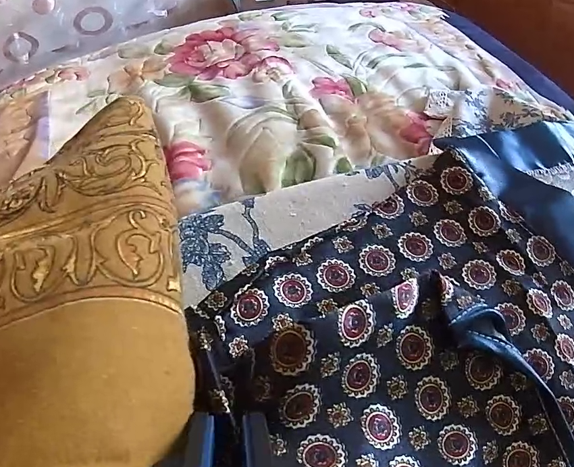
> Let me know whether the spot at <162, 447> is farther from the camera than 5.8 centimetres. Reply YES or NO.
YES
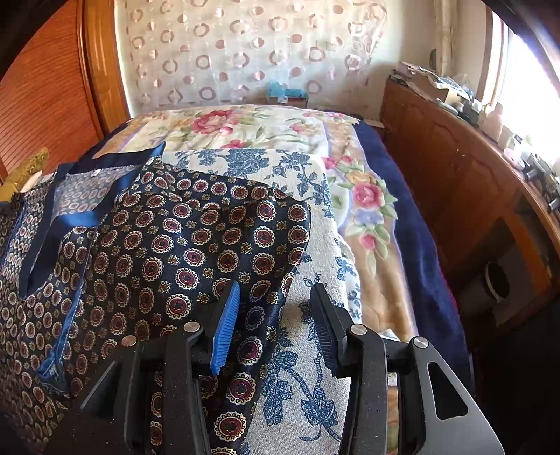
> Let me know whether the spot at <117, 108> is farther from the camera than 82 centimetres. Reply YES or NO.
YES
